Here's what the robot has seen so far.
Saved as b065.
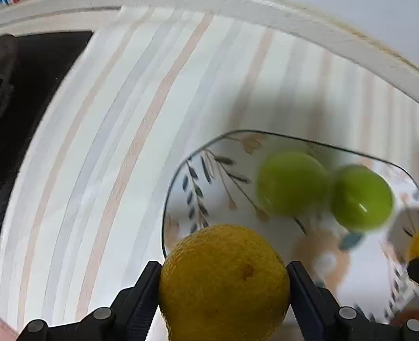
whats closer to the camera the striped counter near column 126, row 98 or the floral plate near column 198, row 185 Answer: the floral plate
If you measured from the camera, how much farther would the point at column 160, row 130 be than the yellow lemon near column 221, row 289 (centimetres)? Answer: 15.7 cm
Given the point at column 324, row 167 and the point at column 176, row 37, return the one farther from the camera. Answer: the point at column 176, row 37
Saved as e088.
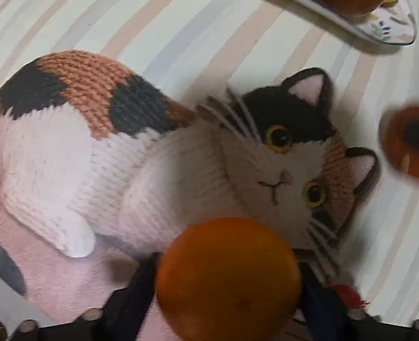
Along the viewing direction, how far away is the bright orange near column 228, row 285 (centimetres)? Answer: 8.0 cm
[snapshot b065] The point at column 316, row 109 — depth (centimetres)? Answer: 24.3 cm
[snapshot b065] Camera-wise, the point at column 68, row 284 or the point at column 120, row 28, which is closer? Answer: the point at column 68, row 284
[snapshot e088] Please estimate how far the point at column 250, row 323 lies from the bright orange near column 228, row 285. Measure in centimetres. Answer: 1.9 cm
